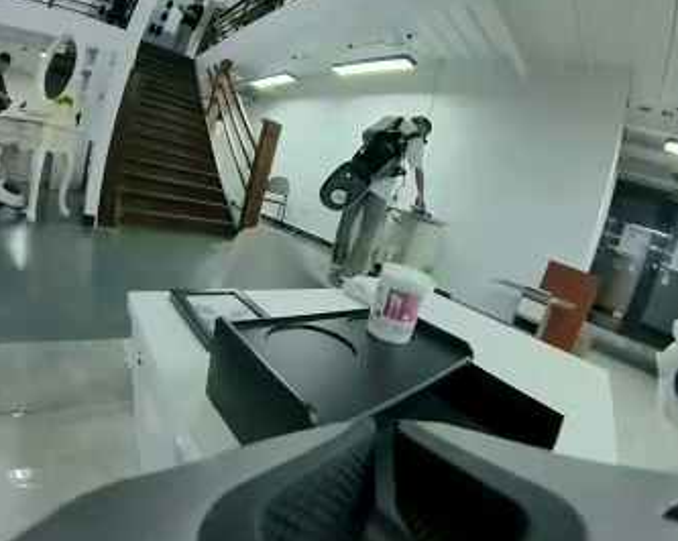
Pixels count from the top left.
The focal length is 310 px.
Any idea how far point 121,112 is from point 544,76? Answer in centimeters. No need to be exact. Don't use digits.
Three hundred eighty-two centimetres
Relative to point 121,112, how far back does point 603,316 sit? Answer in centimeters. No need to be exact. Don't use digits.
One hundred forty-eight centimetres
Let me know the depth of point 123,259. Answer in centimeters. No need to be exact. Don't use digits.
One hundred eighty-three centimetres
So how far away from us is point 658,169 in this picture? Answer in centimeters. No need to be exact. Don't use digits.
Two hundred seventy-five centimetres
Point 493,39 is how far from the camera? Answer in centimeters. No need to be exact. Don't use digits.
Two hundred twenty-eight centimetres
